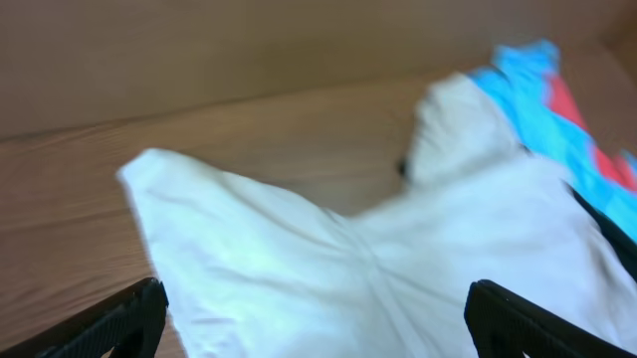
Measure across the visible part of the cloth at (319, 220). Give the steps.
Physical size ≈ 61.4 cm
Edges: (138, 226), (586, 212)
Size in the image = √((586 − 138)² + (226 − 212)²) = 448 px
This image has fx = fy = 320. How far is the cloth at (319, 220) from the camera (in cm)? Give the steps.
Distance from the camera = focal length × physical size ÷ size in the image = 320 × 61.4 ÷ 448 = 43.9 cm
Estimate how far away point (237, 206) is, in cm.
45.4
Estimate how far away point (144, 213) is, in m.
0.466
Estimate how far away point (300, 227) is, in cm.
45.3
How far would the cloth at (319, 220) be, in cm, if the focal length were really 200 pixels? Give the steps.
Distance from the camera = focal length × physical size ÷ size in the image = 200 × 61.4 ÷ 448 = 27.4 cm
